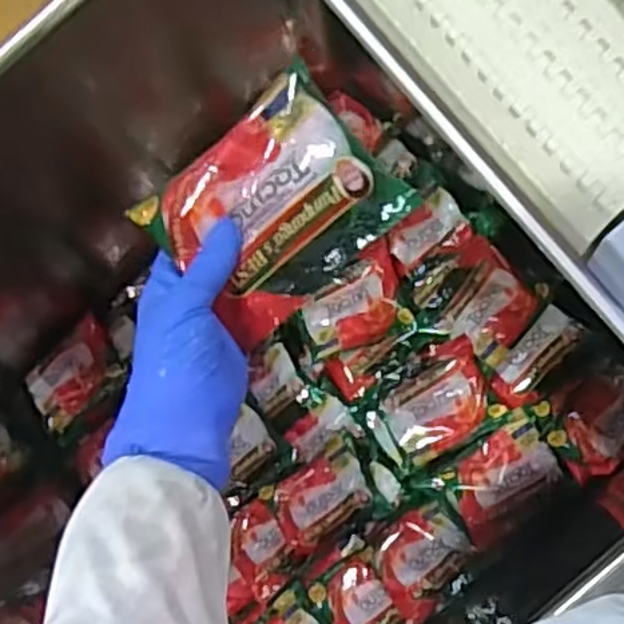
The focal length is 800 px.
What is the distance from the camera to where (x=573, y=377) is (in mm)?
956

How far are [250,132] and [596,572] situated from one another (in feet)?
1.284

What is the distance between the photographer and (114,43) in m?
1.151

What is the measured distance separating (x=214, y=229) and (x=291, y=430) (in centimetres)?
59.1

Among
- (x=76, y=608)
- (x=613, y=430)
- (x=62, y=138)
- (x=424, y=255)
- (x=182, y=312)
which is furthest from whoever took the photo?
(x=62, y=138)

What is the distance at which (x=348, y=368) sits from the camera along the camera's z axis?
3.416 feet

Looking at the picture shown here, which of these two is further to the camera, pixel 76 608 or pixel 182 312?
pixel 182 312

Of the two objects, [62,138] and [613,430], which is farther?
[62,138]

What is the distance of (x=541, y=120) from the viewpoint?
18.91 inches

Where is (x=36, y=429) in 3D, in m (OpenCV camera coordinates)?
(-0.379, 0.167, 1.133)

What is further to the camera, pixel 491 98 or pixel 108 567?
pixel 491 98

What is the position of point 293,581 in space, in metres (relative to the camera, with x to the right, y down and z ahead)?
(-0.024, 0.351, 1.011)

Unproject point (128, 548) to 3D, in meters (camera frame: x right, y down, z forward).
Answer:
(-0.092, 0.120, 0.401)

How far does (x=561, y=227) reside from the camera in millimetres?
506

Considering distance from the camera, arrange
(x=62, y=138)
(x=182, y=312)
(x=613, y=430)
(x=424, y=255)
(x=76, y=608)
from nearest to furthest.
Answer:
(x=76, y=608) < (x=182, y=312) < (x=613, y=430) < (x=424, y=255) < (x=62, y=138)

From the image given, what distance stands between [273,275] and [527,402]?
1.824 ft

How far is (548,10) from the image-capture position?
478mm

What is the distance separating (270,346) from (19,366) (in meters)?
0.353

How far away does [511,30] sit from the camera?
48.3 centimetres

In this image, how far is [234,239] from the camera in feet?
1.650

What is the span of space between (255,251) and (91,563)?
206mm

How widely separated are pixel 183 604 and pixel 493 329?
0.681m

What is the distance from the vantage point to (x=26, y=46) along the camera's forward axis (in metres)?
0.733
